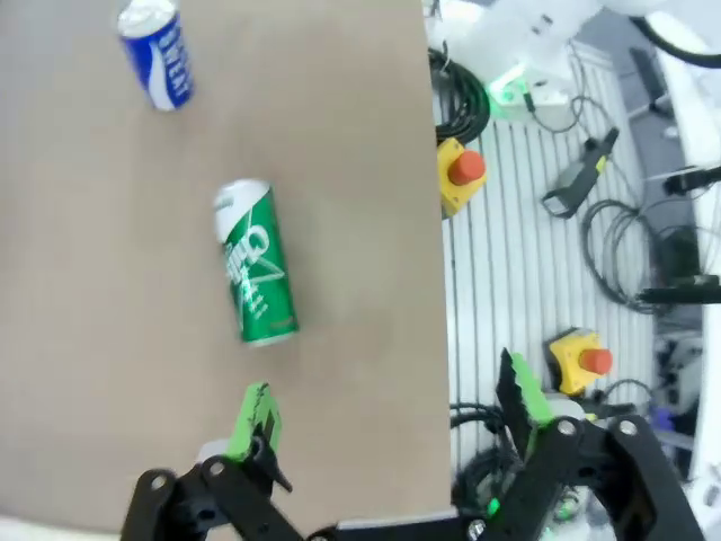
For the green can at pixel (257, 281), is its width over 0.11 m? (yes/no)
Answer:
no
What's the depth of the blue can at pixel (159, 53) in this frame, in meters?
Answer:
0.26 m
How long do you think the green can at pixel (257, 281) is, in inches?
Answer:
5 in
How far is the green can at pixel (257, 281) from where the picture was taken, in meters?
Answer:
0.32 m
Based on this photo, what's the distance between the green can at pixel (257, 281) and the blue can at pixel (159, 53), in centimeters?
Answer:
20 cm
